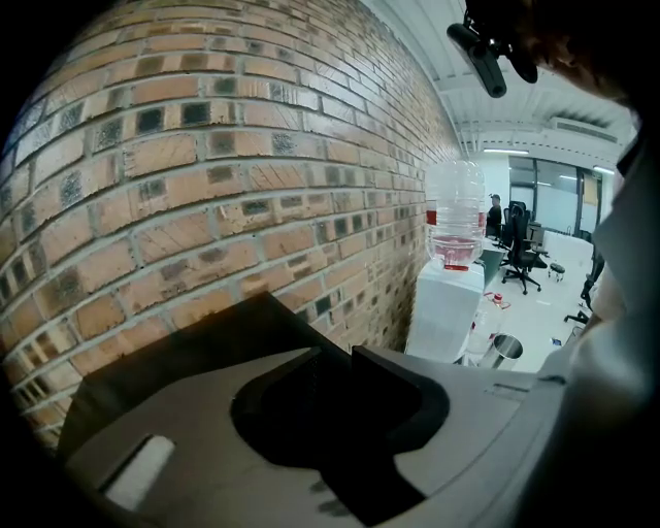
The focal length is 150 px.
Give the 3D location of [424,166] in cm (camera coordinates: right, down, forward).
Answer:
(52.0, -57.5, 74.5)

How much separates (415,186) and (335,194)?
55.9 cm

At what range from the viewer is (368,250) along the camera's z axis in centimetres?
48.5

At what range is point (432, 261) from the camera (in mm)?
681

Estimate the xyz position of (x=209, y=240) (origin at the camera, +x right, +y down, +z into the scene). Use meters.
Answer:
(-0.189, -0.036, 0.196)

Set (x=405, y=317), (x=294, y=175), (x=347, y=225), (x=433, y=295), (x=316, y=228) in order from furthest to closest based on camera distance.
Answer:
(x=405, y=317)
(x=433, y=295)
(x=347, y=225)
(x=316, y=228)
(x=294, y=175)

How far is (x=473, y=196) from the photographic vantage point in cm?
44.1

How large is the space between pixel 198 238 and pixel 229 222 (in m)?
0.053

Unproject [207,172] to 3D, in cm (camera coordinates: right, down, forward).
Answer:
(-18.8, -13.6, 17.1)

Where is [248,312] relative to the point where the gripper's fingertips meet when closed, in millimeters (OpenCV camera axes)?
(-138, 19, 99)

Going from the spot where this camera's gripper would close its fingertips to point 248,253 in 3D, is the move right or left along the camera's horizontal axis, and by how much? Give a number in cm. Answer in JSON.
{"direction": "left", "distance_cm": 15.5}

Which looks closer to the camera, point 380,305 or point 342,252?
point 342,252

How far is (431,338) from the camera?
0.670 meters

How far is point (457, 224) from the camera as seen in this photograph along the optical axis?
0.496m

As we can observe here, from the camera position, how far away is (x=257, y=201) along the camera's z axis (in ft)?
0.771

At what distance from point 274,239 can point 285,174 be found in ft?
0.404

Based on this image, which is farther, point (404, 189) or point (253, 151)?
point (404, 189)

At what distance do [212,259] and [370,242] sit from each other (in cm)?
41.6

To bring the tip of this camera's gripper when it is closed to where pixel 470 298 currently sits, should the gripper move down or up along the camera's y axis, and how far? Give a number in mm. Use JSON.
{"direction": "down", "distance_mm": 79}

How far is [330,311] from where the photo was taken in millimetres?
415

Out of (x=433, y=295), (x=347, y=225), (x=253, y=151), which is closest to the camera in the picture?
(x=253, y=151)

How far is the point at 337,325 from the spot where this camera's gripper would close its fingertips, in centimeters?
36.5

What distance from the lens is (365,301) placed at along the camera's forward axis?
53.4 centimetres

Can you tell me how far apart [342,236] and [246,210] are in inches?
9.18

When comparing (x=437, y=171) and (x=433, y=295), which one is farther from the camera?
(x=433, y=295)

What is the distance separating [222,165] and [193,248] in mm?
132

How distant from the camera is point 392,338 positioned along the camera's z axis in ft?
2.744
